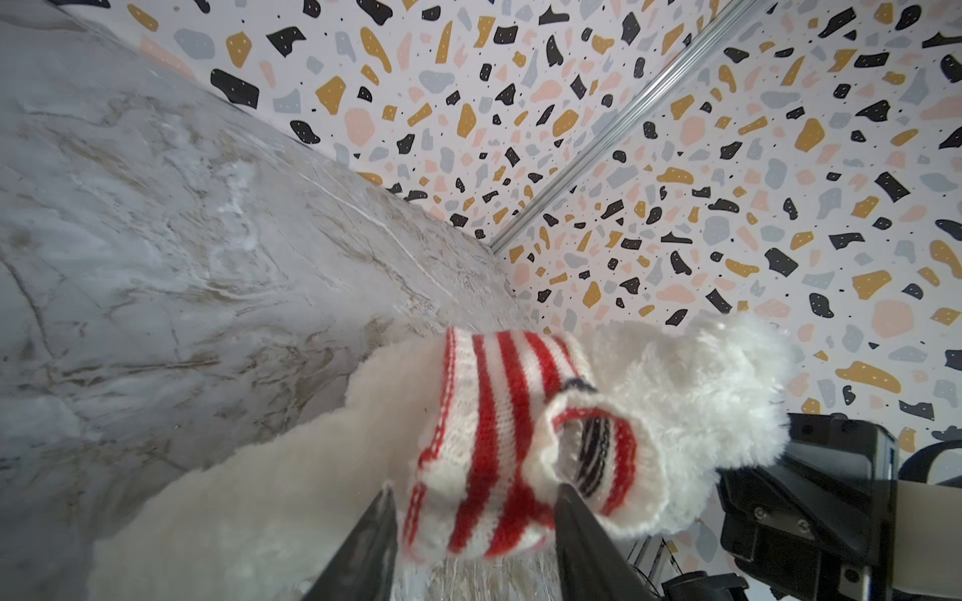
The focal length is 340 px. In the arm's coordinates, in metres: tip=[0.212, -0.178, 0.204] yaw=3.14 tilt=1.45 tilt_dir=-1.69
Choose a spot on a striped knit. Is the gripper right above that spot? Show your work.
Striped knit: pixel (479, 512)
Going straight down, the gripper lands at: (427, 536)
Offset right in the picture ≈ 0.011 m
Offset up in the picture ≈ 0.007 m
Picture right, in the arm's axes = (cos(yaw), sin(yaw)) = (cos(3.14), sin(3.14)) = (-1.000, 0.002)
Picture up, in the arm's axes = (-sin(yaw), cos(yaw)) = (-0.002, -1.000)
Move = offset right × picture right + offset up × picture up = 0.011 × (-1.000, 0.002) + 0.007 × (-0.002, -1.000) = (-0.011, -0.007) m
Target = tip + move = (0.212, -0.178) + (-0.011, -0.007) = (0.201, -0.185) m
Distance to move = √((-0.011)² + (-0.007)²) = 0.013 m
Lined up (within 0.02 m)? 0.013 < 0.02, so yes
